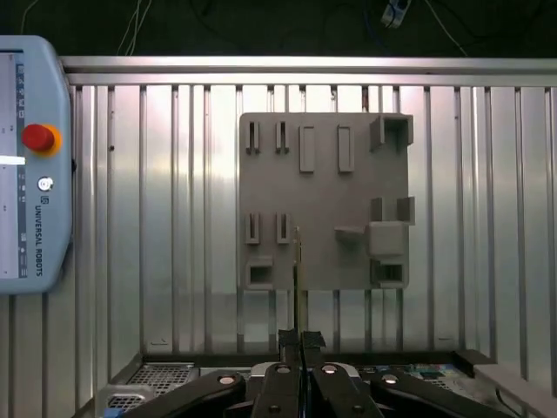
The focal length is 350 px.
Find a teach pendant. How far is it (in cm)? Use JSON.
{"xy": [30, 166], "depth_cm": 38.8}
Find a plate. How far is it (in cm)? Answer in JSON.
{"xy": [322, 186], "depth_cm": 42.3}
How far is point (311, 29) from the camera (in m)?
1.28
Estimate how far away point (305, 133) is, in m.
0.41
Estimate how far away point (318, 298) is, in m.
0.43
